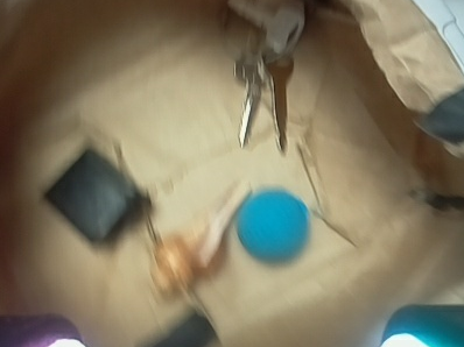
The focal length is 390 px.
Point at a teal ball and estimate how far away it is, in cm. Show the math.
Pixel: (273, 227)
Opposite edges: (272, 189), (272, 263)
Size in the image = 263 − 189 = 74 px
Physical size ≈ 4.2 cm
Distance from the camera = focal length × physical size ÷ size in the image = 390 × 4.2 ÷ 74 = 22.1 cm
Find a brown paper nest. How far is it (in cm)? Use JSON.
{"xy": [22, 26], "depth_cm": 18.5}
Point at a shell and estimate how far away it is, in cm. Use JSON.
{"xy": [195, 248], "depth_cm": 22.6}
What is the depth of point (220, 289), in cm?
23.0
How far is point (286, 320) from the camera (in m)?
0.224
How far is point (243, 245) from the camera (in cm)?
22.1
